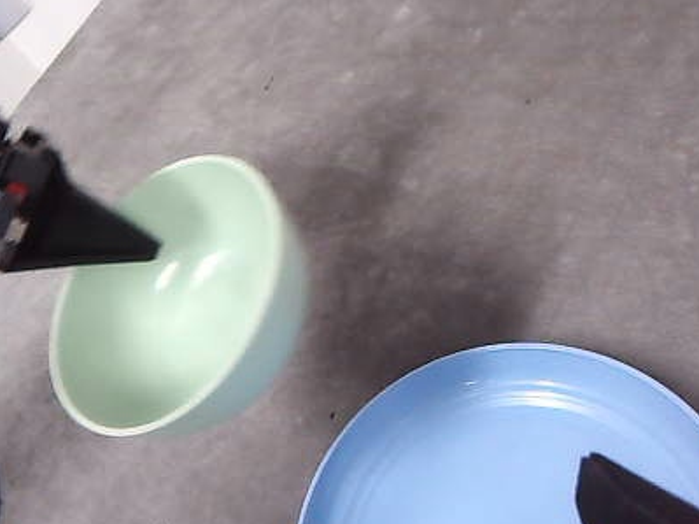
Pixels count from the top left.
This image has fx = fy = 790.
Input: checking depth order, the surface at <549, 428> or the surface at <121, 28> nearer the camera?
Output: The surface at <549, 428>.
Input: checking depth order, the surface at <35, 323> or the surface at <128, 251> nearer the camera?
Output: The surface at <128, 251>.
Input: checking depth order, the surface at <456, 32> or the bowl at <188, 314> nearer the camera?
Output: The bowl at <188, 314>.
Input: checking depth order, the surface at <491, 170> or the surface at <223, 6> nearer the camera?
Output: The surface at <491, 170>.
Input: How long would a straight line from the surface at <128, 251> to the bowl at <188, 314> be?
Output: 0.049 m.
